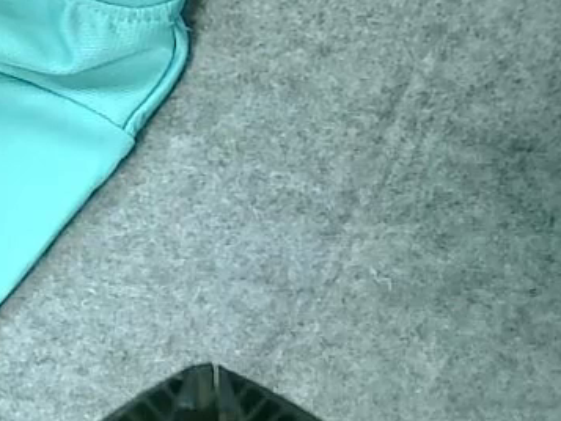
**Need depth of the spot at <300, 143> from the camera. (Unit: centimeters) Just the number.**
24

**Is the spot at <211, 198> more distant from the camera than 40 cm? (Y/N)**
N

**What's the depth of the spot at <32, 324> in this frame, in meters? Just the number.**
0.25

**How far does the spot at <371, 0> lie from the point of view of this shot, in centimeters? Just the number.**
24

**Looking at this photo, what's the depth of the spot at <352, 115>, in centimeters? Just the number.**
24

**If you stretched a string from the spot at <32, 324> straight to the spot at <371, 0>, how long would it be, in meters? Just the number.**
0.16

